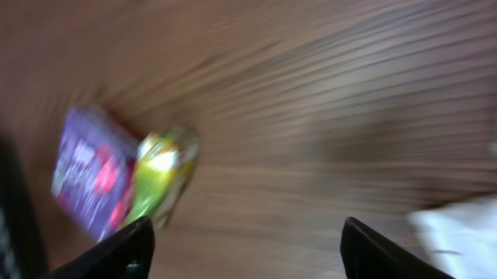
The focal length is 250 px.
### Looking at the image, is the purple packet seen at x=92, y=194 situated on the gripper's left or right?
Confirmed: left.

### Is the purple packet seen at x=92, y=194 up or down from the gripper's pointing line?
The gripper should go down.

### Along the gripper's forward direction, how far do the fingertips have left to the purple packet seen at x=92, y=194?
168 mm.

